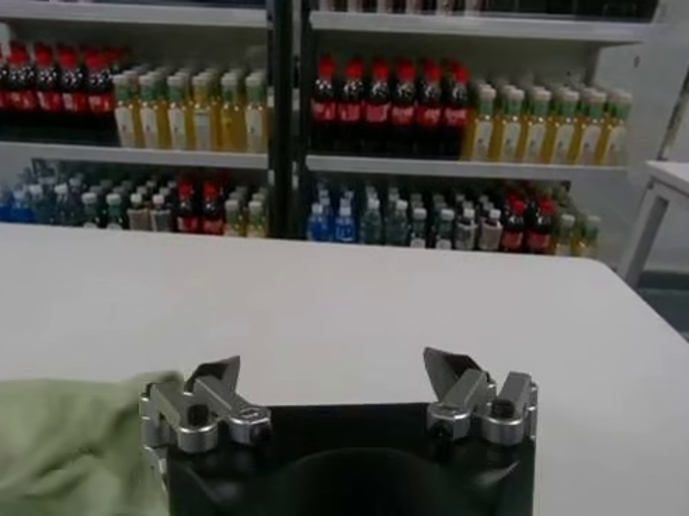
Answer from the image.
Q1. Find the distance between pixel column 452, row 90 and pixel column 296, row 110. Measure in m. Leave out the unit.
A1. 0.42

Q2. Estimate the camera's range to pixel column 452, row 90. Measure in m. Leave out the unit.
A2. 1.24

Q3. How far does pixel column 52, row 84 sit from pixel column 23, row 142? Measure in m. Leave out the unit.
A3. 0.18

